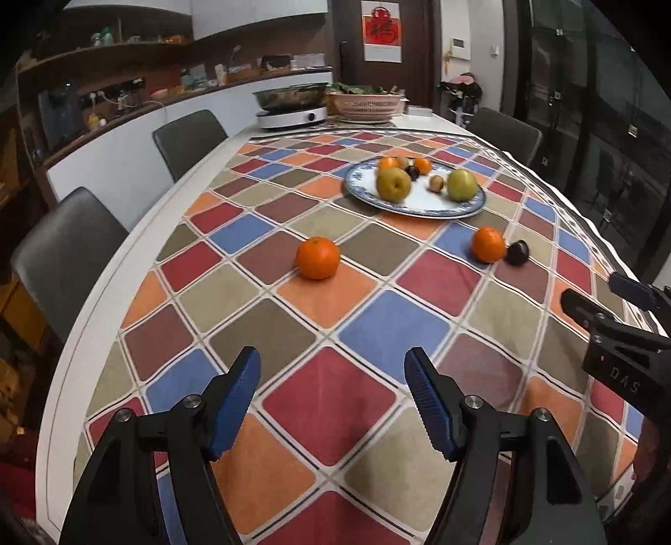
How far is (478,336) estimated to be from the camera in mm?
182

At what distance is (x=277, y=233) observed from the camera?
0.294 meters

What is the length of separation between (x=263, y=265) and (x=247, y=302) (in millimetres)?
48

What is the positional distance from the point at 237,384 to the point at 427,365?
7.5 cm

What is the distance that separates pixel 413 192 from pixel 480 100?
2.096m

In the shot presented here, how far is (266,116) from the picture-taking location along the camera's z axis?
2.209 ft

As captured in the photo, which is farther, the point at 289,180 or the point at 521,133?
the point at 521,133

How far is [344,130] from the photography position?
0.646 m

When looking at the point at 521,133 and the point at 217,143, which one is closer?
the point at 521,133

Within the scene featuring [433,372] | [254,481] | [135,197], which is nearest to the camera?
[433,372]

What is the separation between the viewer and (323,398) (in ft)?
0.527

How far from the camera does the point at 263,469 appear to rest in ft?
0.414

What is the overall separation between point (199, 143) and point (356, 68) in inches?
70.43

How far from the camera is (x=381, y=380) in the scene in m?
0.167

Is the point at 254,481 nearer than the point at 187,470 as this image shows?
No

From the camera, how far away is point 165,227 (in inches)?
13.30

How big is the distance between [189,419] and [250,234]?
0.855 feet

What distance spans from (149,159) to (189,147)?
372 millimetres

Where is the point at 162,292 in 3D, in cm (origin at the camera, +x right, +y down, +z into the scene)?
(-18.6, 0.8, 23.9)

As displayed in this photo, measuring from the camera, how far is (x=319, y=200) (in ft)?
1.126

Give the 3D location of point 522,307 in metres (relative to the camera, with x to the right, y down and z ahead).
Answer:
(0.181, 0.021, 0.196)

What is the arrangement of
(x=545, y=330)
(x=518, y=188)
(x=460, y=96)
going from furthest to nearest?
(x=460, y=96)
(x=518, y=188)
(x=545, y=330)

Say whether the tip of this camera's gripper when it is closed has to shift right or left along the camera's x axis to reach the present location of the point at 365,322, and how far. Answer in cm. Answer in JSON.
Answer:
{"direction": "right", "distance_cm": 2.6}

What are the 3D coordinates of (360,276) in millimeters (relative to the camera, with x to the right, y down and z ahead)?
(25, -8, 237)

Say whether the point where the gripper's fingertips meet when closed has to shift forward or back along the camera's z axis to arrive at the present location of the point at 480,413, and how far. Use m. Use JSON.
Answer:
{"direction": "back", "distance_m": 0.065}

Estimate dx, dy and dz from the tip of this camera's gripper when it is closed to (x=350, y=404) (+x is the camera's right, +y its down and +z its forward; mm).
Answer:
(12, 43, 26)

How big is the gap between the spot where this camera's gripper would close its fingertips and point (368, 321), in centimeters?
7.7
